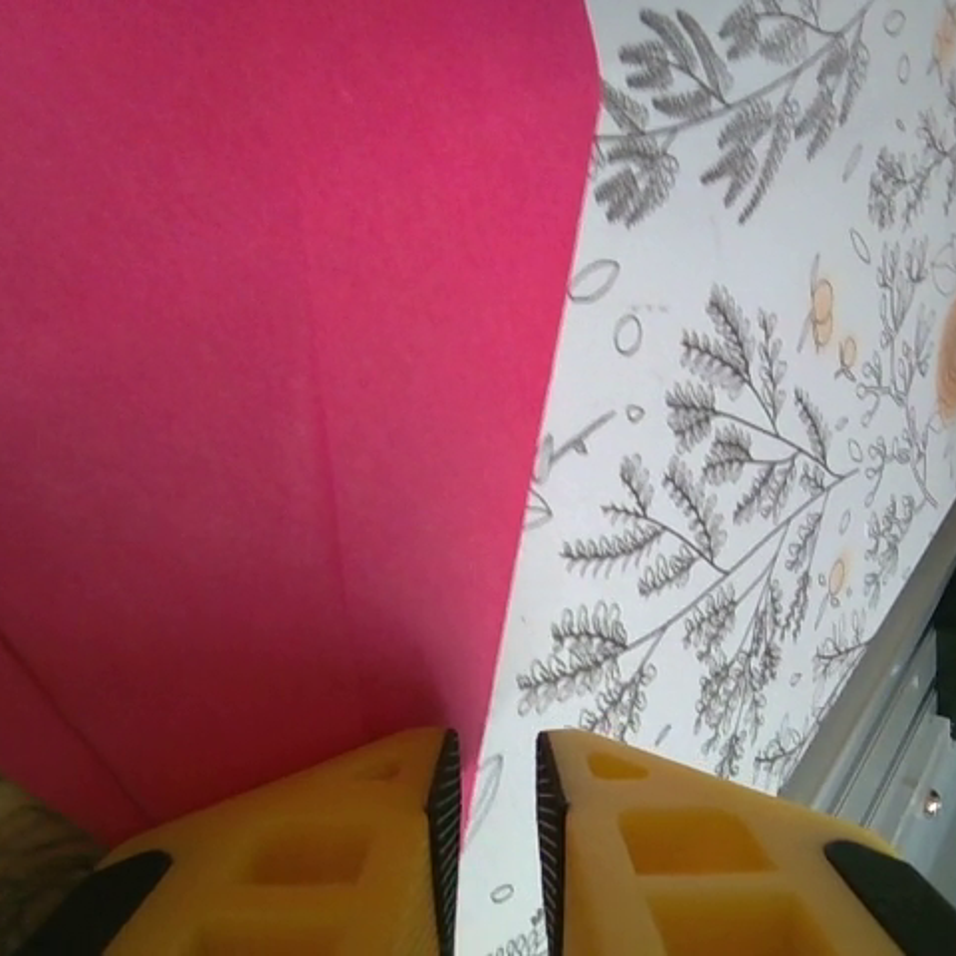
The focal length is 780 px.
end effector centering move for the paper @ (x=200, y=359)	2.7 centimetres left, 5.2 centimetres up
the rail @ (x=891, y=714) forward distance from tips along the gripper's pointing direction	11.9 centimetres
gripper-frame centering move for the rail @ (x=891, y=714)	12.8 centimetres right, 10.3 centimetres down
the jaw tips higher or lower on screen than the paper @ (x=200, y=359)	lower
